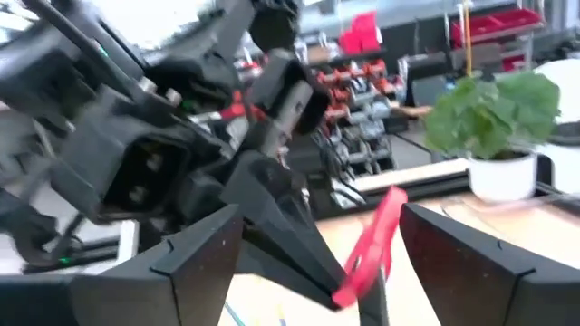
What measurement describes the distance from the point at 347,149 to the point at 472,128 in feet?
5.99

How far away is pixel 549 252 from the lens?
37.6 centimetres

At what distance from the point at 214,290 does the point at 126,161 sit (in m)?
0.08

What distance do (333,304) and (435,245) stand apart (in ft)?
0.19

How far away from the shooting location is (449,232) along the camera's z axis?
0.257 ft

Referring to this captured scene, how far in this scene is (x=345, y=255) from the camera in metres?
0.46

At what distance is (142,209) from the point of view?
148 mm

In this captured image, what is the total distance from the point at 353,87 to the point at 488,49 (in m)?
1.90

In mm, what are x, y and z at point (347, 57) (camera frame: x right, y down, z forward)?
(390, -761, 2063)

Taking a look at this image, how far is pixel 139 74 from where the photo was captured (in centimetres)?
18.4

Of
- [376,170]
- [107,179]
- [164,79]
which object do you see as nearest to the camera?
[107,179]

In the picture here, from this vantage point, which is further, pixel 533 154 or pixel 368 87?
pixel 368 87

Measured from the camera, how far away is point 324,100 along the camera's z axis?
0.19 meters

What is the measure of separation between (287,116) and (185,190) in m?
0.07

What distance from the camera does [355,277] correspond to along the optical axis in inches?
4.32

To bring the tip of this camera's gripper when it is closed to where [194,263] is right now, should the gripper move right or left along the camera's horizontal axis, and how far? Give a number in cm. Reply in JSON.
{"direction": "left", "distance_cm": 3.3}

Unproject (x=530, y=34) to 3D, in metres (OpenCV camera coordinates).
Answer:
(2.718, -1.487, 3.302)

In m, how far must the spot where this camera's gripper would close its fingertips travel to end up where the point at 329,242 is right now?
0.42

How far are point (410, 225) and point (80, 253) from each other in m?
0.74

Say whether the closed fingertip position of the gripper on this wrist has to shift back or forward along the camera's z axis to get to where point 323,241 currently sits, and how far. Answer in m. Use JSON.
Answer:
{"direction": "forward", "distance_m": 0.042}

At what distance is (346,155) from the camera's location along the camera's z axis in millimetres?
2253

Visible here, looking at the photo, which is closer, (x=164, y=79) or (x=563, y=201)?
(x=164, y=79)

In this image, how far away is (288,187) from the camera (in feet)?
0.57

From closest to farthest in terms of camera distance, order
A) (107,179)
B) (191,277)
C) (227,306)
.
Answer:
(191,277), (107,179), (227,306)

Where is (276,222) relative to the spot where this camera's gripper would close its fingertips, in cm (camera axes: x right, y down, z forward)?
(-1.8, 0.9, 3.1)

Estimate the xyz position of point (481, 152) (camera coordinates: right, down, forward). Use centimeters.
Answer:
(29.8, -2.0, 45.7)
